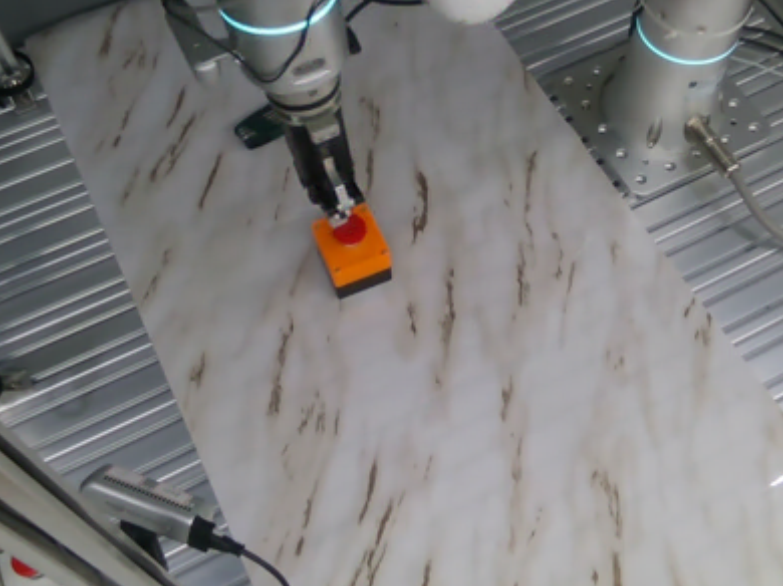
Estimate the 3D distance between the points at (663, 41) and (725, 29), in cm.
7.1
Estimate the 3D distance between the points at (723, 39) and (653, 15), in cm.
8.5
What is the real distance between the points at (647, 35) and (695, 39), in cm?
6.2
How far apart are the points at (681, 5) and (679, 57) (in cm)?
7.7
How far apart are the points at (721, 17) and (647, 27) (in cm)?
9.2
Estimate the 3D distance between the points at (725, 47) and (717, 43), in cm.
2.2
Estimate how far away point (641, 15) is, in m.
1.096
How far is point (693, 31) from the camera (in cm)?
104.7
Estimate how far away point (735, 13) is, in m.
1.032
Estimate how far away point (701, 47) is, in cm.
106.8
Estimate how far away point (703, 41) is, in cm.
105.9
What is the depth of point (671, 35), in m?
1.064
